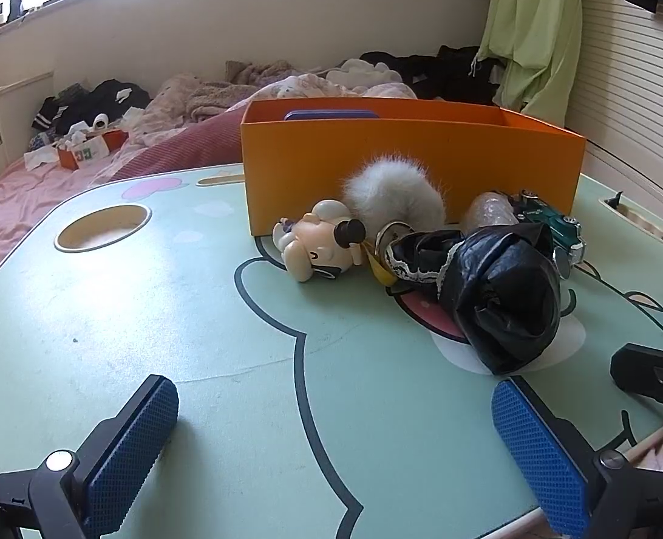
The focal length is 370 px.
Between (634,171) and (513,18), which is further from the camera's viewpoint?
(513,18)

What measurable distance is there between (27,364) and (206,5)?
1422mm

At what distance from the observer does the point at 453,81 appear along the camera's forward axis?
3.785 ft

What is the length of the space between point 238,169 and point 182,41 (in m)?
1.176

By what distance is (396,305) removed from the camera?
164mm

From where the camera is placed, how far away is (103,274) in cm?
18.7

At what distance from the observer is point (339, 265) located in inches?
6.67

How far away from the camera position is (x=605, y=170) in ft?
2.747

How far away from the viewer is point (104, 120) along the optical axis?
3.153 ft

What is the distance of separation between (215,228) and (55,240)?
5.25 inches

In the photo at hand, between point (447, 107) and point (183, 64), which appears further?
point (183, 64)

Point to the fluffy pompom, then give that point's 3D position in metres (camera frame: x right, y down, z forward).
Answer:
(392, 194), at (0.028, -0.034, 0.166)

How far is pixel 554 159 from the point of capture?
8.69 inches

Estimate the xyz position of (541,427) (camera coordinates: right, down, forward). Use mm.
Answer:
(53, 40, 78)

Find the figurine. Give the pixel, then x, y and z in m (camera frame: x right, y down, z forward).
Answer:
(317, 248), at (-0.006, -0.009, 0.165)

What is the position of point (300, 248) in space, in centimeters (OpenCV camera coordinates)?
(-1.4, -1.0, 16.7)

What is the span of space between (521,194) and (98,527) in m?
0.258

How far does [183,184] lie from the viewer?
31.4cm

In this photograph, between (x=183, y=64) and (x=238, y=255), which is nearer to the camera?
(x=238, y=255)
